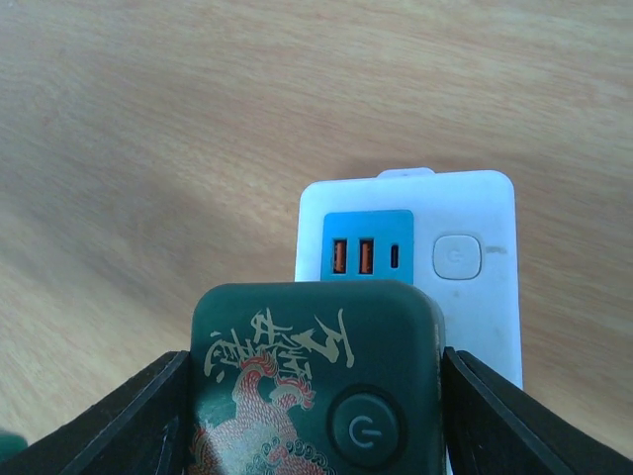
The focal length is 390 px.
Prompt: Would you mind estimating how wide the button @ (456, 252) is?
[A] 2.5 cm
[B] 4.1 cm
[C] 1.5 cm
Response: C

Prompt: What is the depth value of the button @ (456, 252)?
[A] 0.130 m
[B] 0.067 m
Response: A

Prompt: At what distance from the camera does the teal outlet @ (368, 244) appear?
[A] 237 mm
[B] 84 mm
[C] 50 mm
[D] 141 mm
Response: D

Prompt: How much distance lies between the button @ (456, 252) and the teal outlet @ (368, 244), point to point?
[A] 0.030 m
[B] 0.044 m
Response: A

